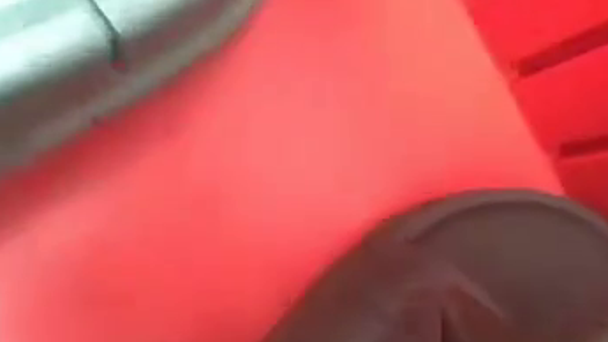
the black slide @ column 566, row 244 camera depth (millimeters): 151
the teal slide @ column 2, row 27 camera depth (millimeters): 93
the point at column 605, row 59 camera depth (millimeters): 150
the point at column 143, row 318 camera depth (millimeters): 163
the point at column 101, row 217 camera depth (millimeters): 163
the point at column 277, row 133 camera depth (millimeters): 174
